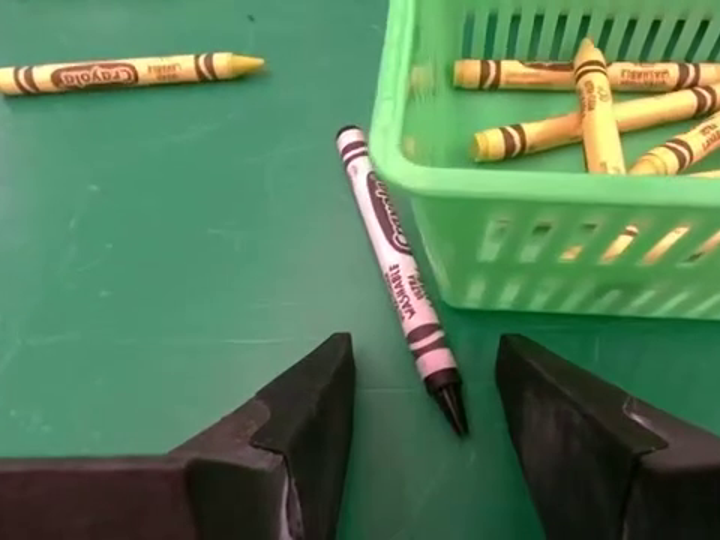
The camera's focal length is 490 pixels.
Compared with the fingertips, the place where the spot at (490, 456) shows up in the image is lower.
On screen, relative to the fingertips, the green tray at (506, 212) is higher.
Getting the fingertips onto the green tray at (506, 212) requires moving 1 centimeter to the right, 4 centimeters up and 2 centimeters back.
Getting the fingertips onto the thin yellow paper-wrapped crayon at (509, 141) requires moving 3 centimeters to the right, 4 centimeters up and 4 centimeters forward.
